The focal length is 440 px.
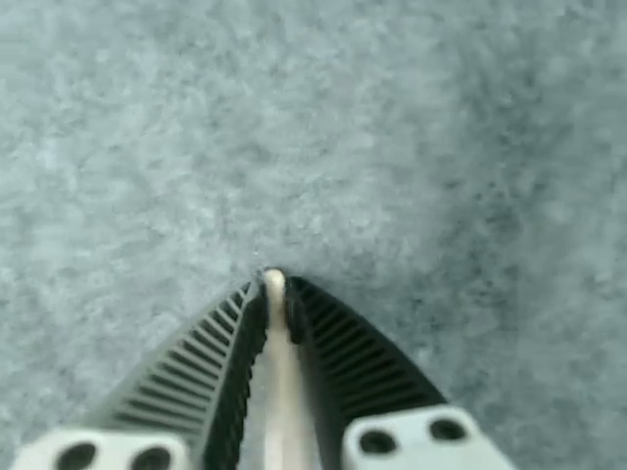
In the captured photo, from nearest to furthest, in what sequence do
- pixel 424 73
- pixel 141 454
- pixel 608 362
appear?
pixel 141 454
pixel 424 73
pixel 608 362

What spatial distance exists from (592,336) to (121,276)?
12.5cm

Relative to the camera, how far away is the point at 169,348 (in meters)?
0.097

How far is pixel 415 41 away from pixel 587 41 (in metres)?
0.039

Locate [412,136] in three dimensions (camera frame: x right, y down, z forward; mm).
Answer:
(24, -24, 105)

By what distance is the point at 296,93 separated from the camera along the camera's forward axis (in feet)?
0.331

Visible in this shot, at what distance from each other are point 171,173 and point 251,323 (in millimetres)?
41

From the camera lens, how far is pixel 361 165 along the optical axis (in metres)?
0.106

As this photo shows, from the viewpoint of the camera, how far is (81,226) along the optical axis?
10.7 cm

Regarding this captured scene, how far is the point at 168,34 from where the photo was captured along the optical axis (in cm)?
9.7

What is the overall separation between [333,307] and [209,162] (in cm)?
4.6

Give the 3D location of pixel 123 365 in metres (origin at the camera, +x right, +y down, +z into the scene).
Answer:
(-0.049, 0.034, 0.117)

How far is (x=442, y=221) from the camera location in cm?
11.0

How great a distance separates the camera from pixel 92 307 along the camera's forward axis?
0.368 ft

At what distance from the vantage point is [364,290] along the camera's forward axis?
0.375 ft

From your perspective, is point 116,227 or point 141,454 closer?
point 141,454

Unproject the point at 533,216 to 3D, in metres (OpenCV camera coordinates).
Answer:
(0.055, -0.005, 0.111)

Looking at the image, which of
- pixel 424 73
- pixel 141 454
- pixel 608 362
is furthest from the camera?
pixel 608 362

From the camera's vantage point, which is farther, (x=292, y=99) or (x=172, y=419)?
(x=292, y=99)

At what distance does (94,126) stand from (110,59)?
0.015m

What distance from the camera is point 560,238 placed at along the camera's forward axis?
0.370 ft
